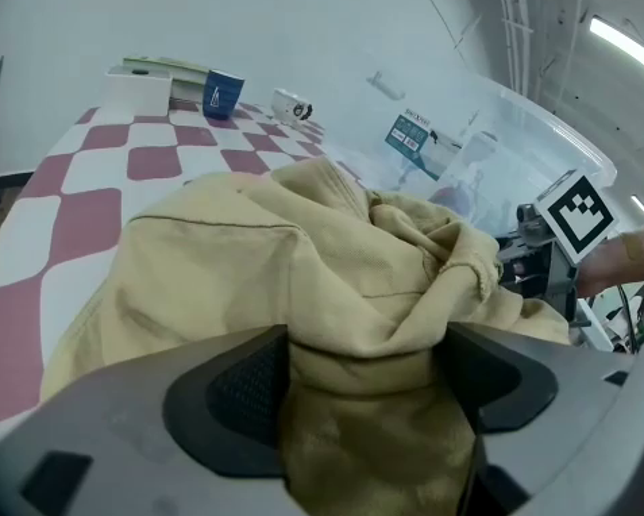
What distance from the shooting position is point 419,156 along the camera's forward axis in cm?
32.4

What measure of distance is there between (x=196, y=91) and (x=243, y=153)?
26.3 cm

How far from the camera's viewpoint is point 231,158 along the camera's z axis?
282mm

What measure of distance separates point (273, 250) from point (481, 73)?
3747 millimetres

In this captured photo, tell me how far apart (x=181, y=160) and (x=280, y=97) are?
0.35m

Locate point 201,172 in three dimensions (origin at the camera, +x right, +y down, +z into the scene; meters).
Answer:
(-0.155, -0.101, 0.233)

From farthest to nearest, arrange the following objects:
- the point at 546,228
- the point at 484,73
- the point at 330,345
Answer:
the point at 484,73 > the point at 546,228 > the point at 330,345

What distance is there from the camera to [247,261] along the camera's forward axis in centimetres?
9.5

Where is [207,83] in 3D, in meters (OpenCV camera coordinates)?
(-0.244, -0.324, 0.300)

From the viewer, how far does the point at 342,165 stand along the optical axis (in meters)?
0.46

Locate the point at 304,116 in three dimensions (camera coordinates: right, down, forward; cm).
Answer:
(-7.0, -42.6, 54.4)

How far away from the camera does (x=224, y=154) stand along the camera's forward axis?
28.2 centimetres

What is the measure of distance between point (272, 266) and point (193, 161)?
24.4 centimetres

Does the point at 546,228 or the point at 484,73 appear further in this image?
the point at 484,73

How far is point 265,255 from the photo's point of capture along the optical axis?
9.6 cm

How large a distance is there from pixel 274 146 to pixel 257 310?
38.1cm

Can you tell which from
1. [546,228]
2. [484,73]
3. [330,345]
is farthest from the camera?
[484,73]

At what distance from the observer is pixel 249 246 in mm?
95

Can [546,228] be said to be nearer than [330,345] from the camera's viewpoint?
No

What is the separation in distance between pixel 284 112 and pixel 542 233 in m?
0.58

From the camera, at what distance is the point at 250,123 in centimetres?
41.8

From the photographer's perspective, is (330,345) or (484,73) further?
(484,73)

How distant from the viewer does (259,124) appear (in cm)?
44.0
